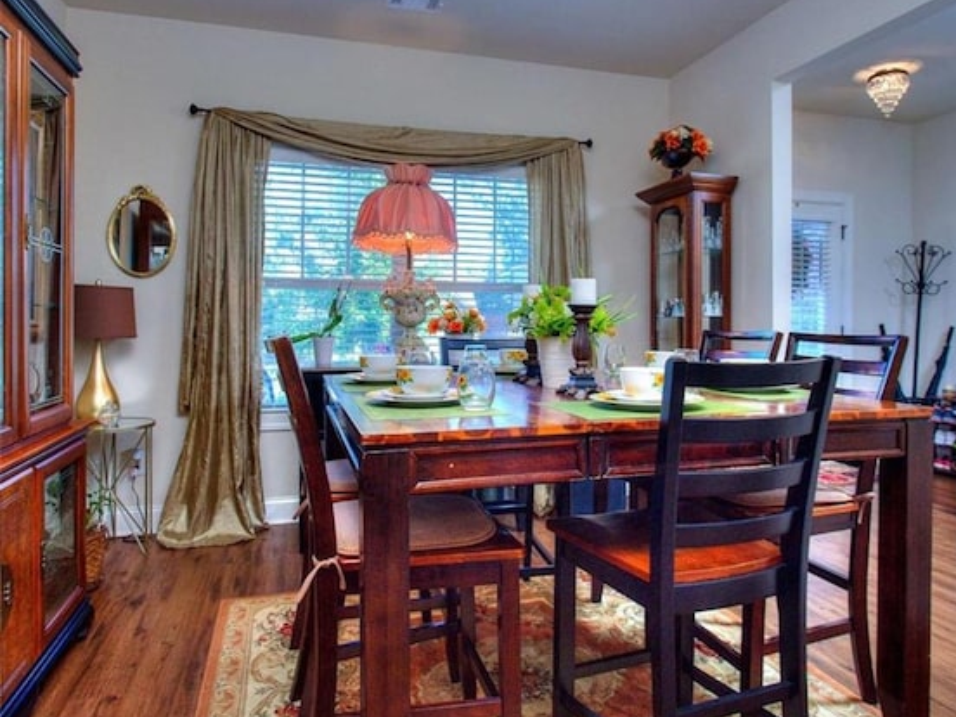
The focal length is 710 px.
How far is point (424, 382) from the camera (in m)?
1.746
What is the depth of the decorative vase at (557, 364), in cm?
215.8
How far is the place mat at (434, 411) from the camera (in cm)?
160.0
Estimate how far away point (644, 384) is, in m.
1.716
